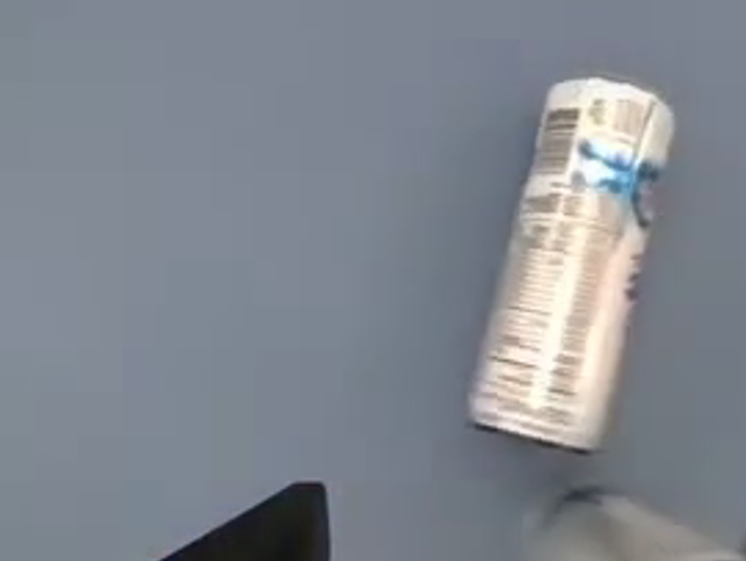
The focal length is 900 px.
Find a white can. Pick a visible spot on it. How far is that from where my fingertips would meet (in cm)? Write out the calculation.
Where the fingertips would meet: pixel (565, 526), depth ≈ 11.0 cm
White can: pixel (565, 302), depth ≈ 35.5 cm
Ahead = object depth - fingertip depth = 35.5 - 11.0 = 24.5 cm
Right of the fingertips ≈ 2.3 cm
Down from the fingertips ≈ -4.5 cm
Total distance = sqrt(ahead^2 + right^2 + down^2) = sqrt(24.5^2 + 2.3^2 + (-4.5)^2) = 25.0 cm
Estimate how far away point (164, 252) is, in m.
0.37
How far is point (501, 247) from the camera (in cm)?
40.4
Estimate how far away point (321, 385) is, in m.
0.39
